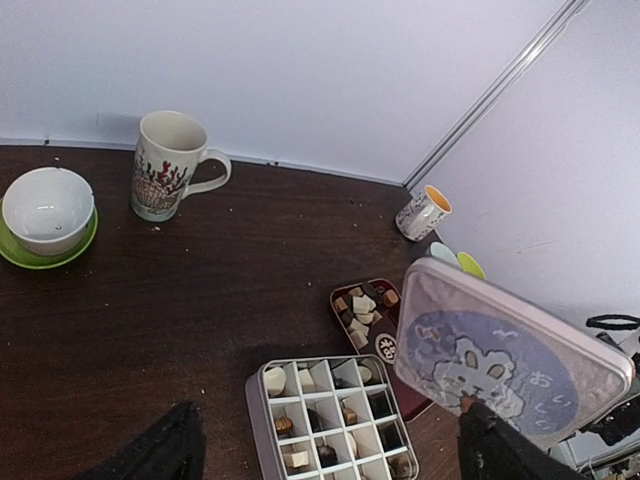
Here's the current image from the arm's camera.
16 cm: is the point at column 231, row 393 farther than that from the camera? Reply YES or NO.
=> YES
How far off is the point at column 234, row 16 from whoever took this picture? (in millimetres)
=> That's 422 mm.
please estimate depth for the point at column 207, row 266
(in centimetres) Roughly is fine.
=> Roughly 45 cm.
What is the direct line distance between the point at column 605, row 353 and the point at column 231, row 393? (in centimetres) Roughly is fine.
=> I'd say 37 cm.
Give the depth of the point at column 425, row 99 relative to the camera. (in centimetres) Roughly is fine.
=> 76 cm.
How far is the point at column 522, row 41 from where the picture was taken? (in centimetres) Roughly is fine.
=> Close to 69 cm.
